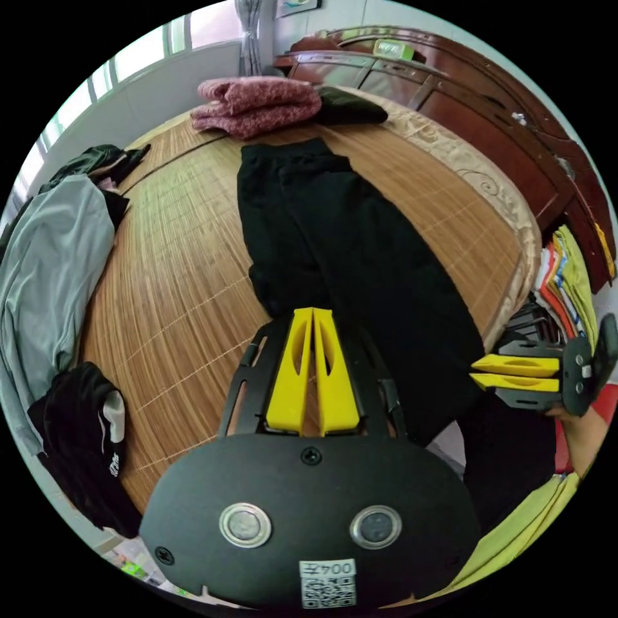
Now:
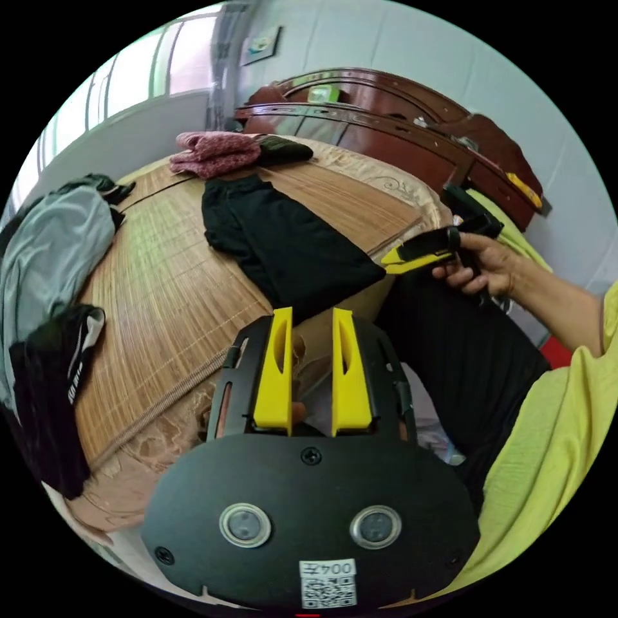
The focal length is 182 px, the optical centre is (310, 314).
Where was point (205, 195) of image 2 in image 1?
[242, 171]
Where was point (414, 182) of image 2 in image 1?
[515, 194]
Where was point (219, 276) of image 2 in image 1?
hidden
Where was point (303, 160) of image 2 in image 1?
[375, 122]
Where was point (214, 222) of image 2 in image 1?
[264, 248]
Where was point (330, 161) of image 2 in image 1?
[412, 131]
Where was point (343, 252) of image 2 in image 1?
[463, 346]
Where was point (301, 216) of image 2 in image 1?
[409, 248]
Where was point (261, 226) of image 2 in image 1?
[352, 272]
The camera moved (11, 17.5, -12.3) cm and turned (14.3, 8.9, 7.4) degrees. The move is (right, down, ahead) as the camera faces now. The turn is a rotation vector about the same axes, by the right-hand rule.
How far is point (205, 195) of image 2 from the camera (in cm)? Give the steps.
Same point in image 1: (242, 171)
Lens distortion: too large to triangulate
Depth ≈ 39.6 cm
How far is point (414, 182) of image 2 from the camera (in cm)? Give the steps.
Same point in image 1: (515, 194)
Lens distortion: too large to triangulate
Depth ≈ 56.1 cm
